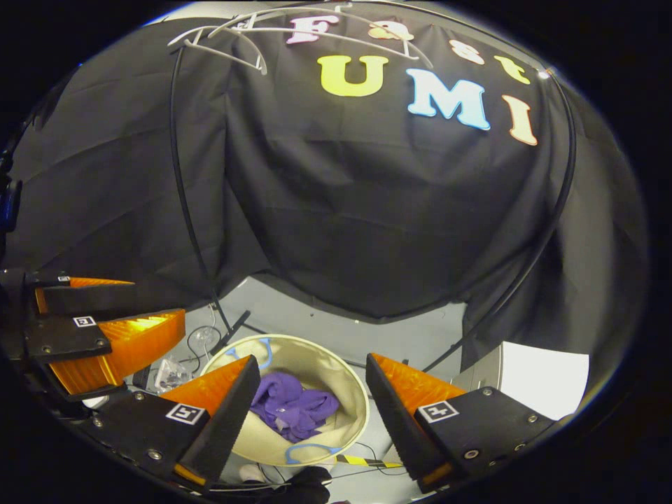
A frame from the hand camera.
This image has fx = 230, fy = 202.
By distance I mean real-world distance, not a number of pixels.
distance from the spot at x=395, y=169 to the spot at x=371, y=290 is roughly 28.2 inches
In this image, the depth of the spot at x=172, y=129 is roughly 16.2 inches.
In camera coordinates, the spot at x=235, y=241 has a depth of 46.4 inches.
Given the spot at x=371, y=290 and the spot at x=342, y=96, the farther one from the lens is the spot at x=371, y=290.
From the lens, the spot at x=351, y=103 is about 28.3 inches away.
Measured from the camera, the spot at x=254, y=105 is 29.7 inches away.
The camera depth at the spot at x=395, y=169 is 31.6 inches.
